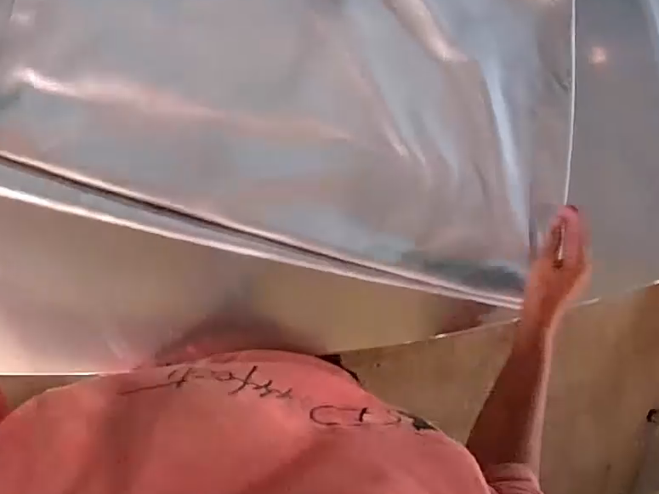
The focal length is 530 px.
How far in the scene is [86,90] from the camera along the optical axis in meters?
0.458

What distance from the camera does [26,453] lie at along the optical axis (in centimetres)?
18.1

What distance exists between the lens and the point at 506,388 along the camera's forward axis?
47.7 centimetres

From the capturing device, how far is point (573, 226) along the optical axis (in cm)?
52.5

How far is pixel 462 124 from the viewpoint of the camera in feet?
1.853

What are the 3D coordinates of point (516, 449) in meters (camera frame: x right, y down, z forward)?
(0.180, 0.185, 0.438)

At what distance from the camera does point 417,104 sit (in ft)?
1.791

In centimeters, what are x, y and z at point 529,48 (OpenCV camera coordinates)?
(26.1, -23.4, 58.9)

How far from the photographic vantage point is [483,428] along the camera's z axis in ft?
1.553

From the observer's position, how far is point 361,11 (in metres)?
0.529

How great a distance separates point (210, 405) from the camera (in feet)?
0.847
